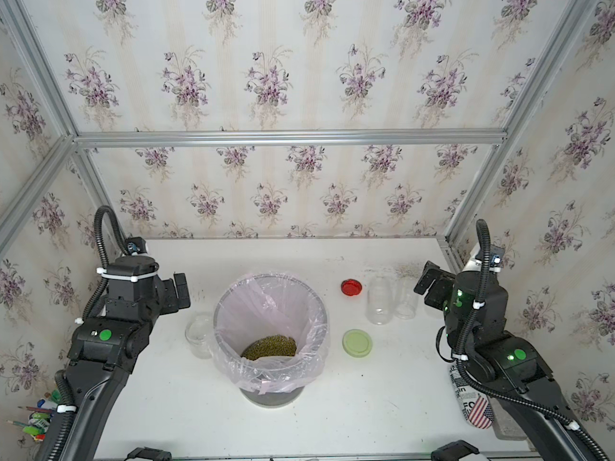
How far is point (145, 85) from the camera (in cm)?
88.7
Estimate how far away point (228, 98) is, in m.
0.92
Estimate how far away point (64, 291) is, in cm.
95.0
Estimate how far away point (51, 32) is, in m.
0.79
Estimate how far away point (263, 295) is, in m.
0.81
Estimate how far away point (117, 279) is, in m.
0.49
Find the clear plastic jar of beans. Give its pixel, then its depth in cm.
(381, 287), 107.5 cm
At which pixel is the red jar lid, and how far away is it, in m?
(349, 288), 1.094 m
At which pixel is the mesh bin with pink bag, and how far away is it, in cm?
(270, 335), 95.4 cm
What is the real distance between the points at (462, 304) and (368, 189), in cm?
70.5
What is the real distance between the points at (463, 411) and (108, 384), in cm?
80.3
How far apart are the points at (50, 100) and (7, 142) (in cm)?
17.7
